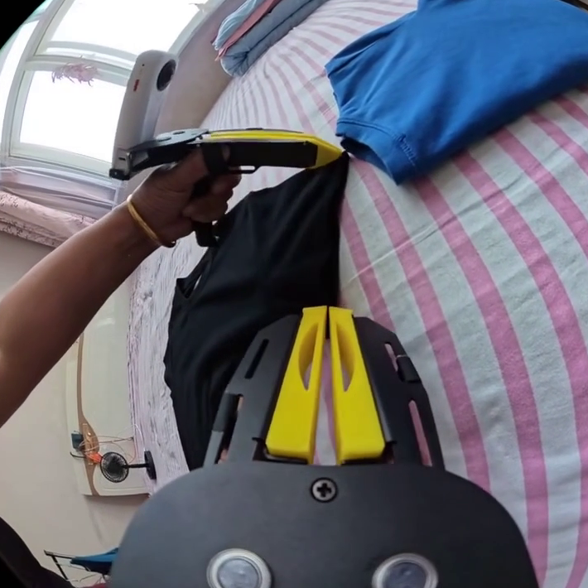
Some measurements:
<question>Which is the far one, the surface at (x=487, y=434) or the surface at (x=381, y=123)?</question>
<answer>surface at (x=381, y=123)</answer>
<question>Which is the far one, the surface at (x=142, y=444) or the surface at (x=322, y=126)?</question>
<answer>surface at (x=142, y=444)</answer>
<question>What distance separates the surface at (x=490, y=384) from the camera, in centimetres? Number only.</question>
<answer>9.5</answer>
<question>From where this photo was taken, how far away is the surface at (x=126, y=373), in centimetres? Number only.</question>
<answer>151.5</answer>
